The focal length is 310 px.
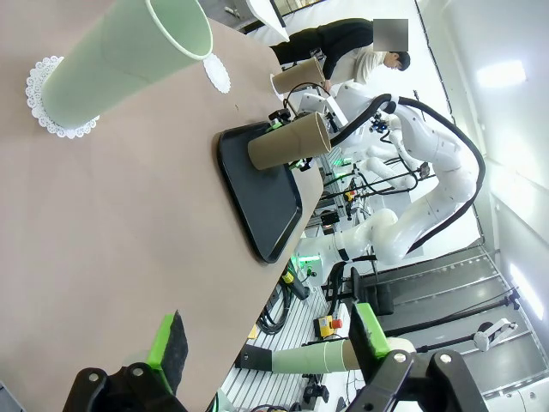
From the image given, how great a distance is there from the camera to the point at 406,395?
0.087m

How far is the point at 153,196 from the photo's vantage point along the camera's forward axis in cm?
35.7

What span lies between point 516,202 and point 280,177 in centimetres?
386.0

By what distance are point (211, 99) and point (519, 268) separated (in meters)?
4.518

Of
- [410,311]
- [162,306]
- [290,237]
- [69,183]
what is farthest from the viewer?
[410,311]

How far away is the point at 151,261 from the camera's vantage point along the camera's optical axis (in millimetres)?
322

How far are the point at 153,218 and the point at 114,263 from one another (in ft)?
0.282

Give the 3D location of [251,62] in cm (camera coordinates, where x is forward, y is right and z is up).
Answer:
(97.0, -5.9, 51.0)

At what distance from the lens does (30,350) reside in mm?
164

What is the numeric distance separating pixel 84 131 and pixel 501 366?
3767mm

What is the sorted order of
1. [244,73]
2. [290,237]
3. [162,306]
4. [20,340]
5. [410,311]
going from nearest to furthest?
1. [20,340]
2. [162,306]
3. [290,237]
4. [244,73]
5. [410,311]

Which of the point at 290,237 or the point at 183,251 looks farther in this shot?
the point at 290,237

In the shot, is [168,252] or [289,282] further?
[289,282]

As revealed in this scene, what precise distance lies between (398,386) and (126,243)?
28.8 cm

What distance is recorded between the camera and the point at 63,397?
17.3 centimetres

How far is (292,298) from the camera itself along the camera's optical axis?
1018 millimetres

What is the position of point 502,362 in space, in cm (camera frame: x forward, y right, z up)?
(238.2, 249.3, -160.1)

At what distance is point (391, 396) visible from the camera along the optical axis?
71 mm

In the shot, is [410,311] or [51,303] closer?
[51,303]

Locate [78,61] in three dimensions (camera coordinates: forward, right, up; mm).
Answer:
(194, -151, 120)

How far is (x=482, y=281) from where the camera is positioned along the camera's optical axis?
3385mm

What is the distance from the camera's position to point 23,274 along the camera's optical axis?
180mm

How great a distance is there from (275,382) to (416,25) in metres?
3.710
